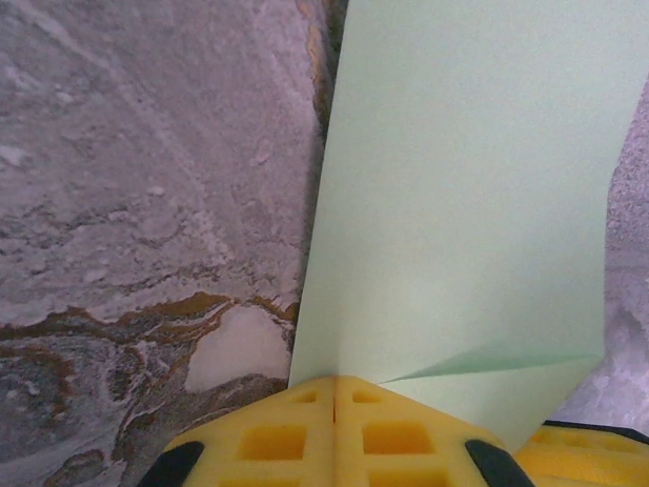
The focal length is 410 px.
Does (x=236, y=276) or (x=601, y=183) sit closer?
(x=236, y=276)

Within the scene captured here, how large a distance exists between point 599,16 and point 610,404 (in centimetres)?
16.9

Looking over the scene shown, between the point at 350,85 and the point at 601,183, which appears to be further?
the point at 601,183

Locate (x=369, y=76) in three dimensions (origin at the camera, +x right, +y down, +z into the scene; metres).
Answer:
(0.008, -0.029, 0.071)

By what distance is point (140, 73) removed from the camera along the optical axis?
55mm

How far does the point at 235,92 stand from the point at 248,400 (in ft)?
0.191

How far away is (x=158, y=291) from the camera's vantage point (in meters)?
0.066

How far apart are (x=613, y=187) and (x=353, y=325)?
9.3 centimetres

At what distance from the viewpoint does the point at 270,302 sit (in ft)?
0.254

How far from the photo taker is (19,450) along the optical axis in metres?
0.064

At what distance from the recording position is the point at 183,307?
0.069m

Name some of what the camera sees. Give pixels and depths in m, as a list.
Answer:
- sheet (468,190): 0.093 m

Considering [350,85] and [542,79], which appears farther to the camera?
[542,79]

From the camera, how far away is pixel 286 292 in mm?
78

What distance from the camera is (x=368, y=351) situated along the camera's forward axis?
3.70 inches

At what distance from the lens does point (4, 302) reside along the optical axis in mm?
56

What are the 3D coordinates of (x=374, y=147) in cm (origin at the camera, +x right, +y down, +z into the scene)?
(0.9, -1.8, 7.7)
